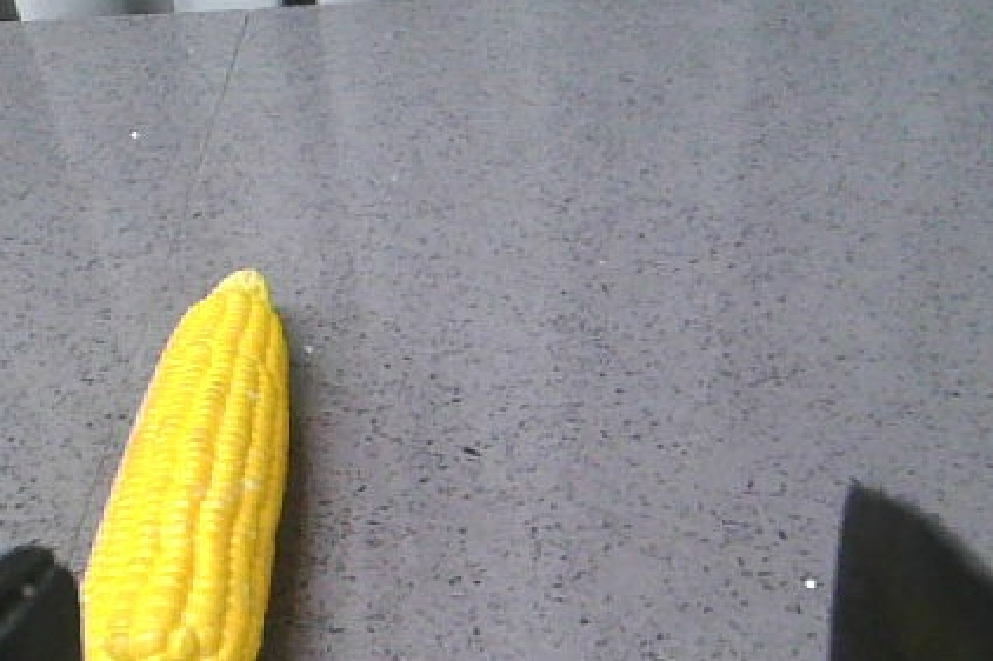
Is the corn leftwards compared to the claw?

Yes.

Determine the axial distance between the fingertips and the corn.

16.6 cm.

